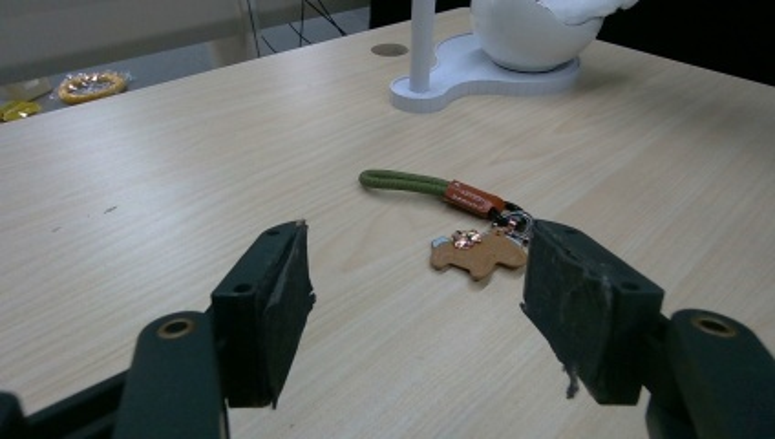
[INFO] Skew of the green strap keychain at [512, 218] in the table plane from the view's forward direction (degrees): 64
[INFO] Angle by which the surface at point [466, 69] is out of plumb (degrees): 90
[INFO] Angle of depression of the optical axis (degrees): 42
